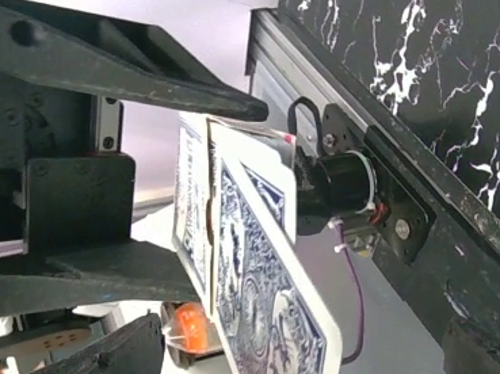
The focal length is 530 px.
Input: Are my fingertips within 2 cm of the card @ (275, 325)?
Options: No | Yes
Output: No
